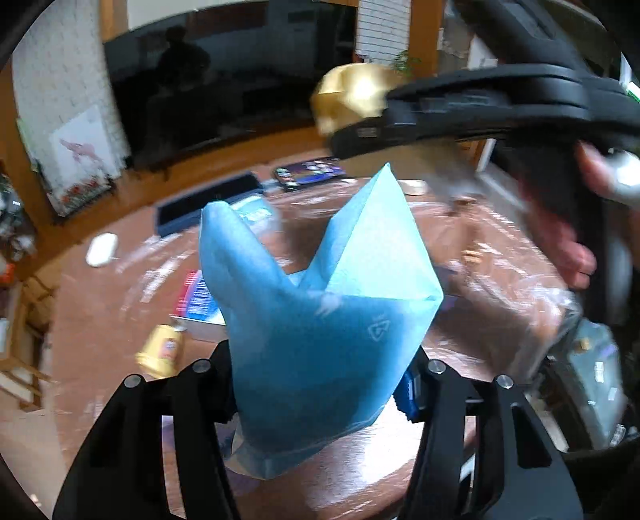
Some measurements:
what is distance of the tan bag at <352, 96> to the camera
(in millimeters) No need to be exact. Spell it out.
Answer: One hundred twenty-six millimetres
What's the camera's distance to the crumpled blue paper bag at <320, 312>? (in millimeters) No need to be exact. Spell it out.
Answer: Fifty-nine millimetres
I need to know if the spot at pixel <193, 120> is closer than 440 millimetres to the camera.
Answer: Nope
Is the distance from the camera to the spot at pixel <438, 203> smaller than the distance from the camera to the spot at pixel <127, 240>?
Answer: Nope
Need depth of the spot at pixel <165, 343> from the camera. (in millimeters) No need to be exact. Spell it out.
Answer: One hundred sixty-eight millimetres
